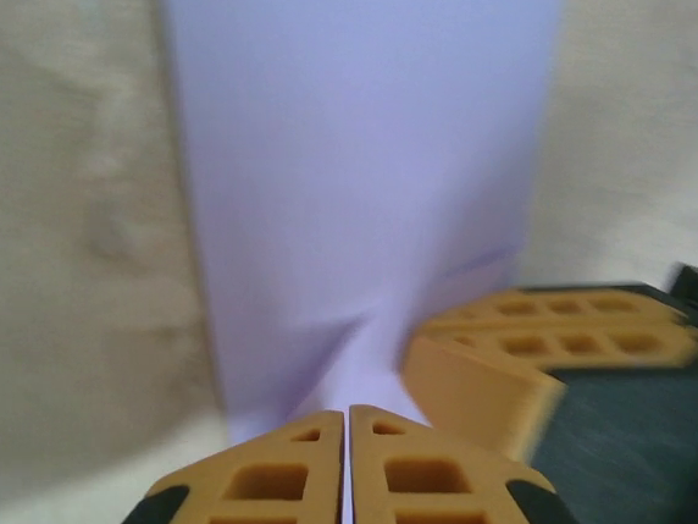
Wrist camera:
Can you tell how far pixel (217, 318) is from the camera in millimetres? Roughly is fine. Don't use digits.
eighty-eight millimetres
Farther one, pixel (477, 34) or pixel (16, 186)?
pixel (477, 34)
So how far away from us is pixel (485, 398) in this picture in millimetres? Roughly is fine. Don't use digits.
one hundred five millimetres
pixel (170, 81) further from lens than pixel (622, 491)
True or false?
false
